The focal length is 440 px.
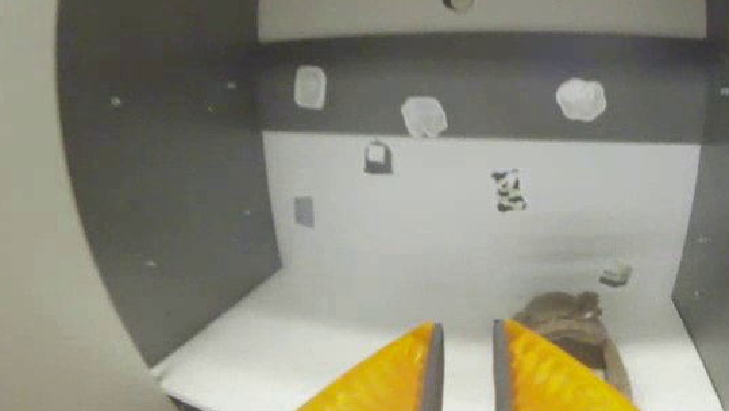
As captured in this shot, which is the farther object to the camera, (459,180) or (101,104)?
(459,180)

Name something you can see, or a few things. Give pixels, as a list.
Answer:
- shelved shoe (567, 322)

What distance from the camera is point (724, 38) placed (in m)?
0.25

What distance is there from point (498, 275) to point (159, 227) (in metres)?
0.36

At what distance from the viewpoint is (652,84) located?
13.30 inches

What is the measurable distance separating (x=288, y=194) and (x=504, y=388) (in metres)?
0.46

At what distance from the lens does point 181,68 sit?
1.247 ft

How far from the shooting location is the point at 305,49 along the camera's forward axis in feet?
1.51

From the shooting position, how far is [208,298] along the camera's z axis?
453 millimetres

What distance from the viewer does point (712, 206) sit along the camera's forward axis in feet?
1.01

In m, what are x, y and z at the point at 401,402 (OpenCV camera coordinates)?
(0.006, 0.058, 0.103)

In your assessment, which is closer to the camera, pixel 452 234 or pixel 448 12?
pixel 448 12

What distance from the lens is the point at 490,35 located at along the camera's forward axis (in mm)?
387

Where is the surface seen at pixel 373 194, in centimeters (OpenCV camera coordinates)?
(1.0, -1.5, 50.2)

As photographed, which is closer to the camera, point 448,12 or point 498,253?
point 448,12

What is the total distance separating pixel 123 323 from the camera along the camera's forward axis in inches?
13.00

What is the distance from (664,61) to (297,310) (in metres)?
0.49

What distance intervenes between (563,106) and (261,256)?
0.41 metres
